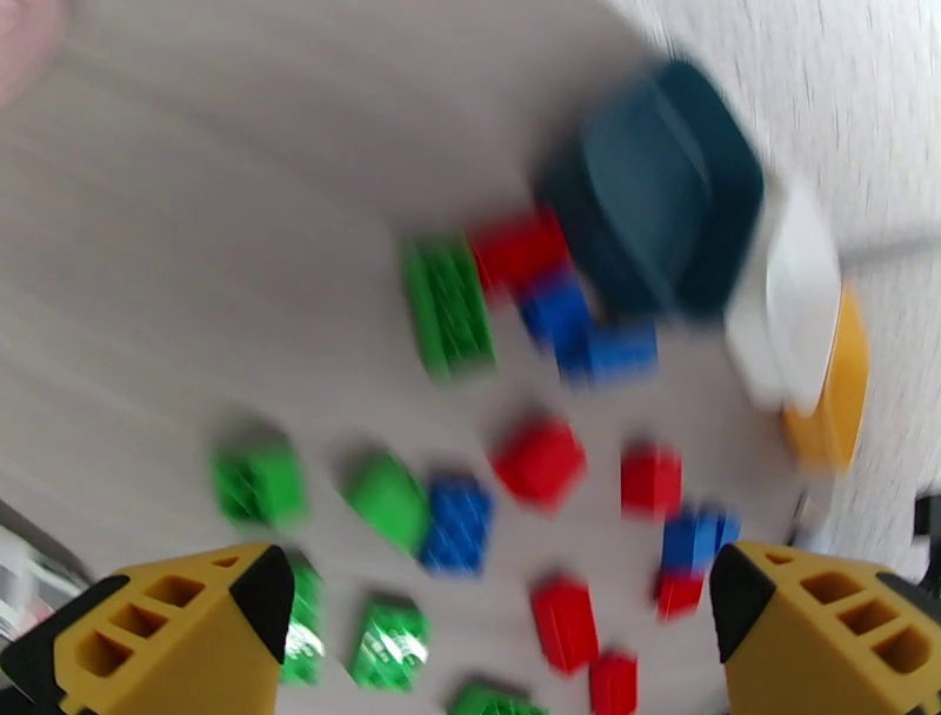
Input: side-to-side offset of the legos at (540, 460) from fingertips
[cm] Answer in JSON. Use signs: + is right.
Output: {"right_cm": 2.8}
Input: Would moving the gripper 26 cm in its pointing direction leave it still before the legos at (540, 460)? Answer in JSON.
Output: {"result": false}
